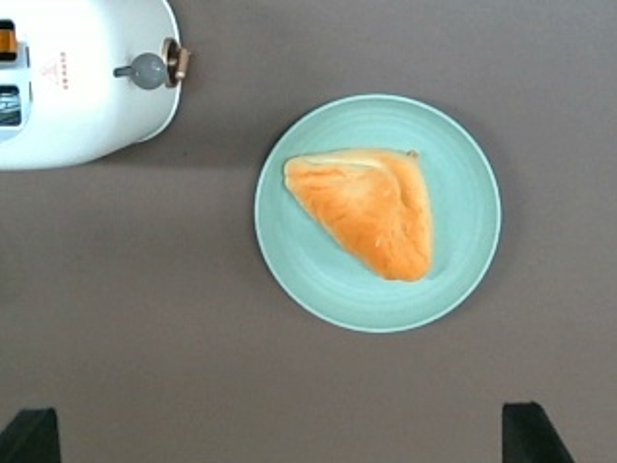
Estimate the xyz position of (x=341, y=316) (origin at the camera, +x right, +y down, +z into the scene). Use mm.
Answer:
(28, 70, 643)

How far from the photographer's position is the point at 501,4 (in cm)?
57.4

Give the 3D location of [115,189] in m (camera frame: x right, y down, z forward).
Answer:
(-0.167, -0.038, 0.658)

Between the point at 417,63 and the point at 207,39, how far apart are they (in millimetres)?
174

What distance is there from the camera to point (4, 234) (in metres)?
0.682

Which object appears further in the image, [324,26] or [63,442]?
[63,442]

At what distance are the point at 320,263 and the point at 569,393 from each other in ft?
0.796

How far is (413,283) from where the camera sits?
635 millimetres

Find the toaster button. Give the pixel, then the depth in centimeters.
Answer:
(152, 69), 48.9 centimeters

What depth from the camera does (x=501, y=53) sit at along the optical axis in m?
0.585

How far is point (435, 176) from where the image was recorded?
2.011 ft

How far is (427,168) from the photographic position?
612mm

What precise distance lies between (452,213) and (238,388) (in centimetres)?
25.0

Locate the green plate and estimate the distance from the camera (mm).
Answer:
(290, 238), 641 mm

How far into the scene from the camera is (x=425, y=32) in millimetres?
587

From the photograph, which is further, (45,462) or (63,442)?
(63,442)

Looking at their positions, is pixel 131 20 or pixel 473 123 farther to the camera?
pixel 473 123

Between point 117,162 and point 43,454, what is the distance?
1.753ft

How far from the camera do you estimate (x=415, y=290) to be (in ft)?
2.086
